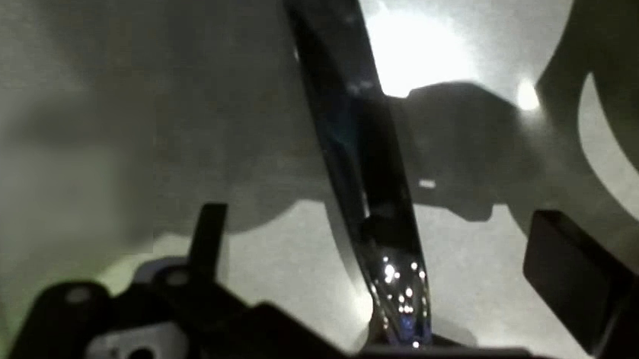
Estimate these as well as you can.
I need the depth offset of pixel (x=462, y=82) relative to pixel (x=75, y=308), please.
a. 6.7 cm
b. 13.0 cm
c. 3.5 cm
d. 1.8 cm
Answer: a
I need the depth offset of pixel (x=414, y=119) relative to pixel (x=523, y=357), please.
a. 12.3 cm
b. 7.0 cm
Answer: b
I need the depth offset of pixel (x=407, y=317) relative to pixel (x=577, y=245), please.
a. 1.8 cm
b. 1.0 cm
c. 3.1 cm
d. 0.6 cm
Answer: c
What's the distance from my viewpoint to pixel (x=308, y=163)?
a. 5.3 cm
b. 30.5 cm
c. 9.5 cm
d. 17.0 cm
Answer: d
